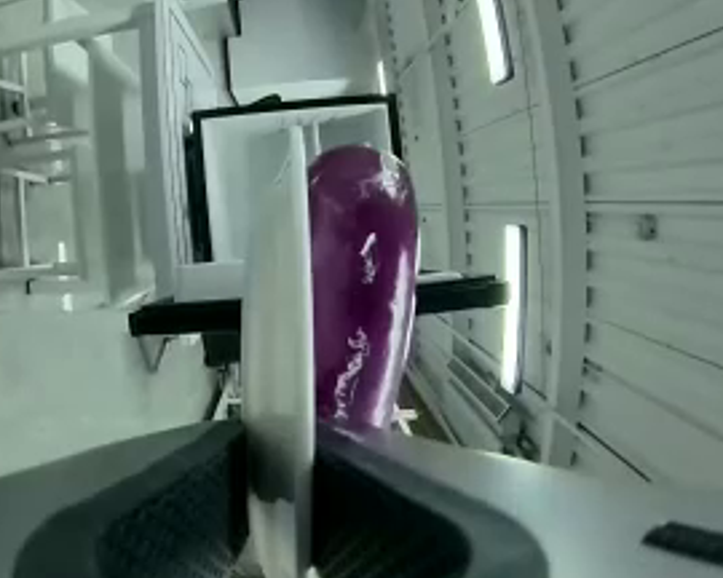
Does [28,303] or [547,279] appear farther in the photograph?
[547,279]

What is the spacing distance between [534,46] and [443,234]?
8.671ft

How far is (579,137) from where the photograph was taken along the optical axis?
98.09 inches

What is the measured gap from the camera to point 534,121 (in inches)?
115.81

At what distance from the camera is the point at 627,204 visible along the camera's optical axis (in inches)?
87.21

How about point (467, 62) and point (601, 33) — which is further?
point (467, 62)

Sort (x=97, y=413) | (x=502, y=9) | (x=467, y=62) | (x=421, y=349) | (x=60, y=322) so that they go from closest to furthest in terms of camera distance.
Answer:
(x=60, y=322) < (x=97, y=413) < (x=502, y=9) < (x=467, y=62) < (x=421, y=349)

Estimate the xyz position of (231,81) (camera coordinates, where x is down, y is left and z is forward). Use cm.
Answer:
(-253.0, 151.2, 431.4)

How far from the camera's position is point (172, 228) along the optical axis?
2.481 feet

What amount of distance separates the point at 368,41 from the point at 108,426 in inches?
188.15

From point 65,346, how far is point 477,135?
12.724 ft

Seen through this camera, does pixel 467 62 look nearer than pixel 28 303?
No

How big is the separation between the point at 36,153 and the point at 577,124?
293.8 centimetres

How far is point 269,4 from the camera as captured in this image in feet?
13.582

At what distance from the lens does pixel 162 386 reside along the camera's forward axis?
255.6 centimetres

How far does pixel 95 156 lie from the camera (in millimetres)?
757

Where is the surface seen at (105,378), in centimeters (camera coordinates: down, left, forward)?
(49.6, 125.0, 177.1)

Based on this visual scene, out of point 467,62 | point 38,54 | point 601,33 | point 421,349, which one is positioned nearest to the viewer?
point 38,54

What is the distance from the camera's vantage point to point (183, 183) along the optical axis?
80.9 centimetres

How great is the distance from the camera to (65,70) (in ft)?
2.579

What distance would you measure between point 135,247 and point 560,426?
306.2 centimetres

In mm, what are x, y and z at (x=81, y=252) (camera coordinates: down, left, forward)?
(-80, 760, 934)

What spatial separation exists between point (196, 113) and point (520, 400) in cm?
359.3
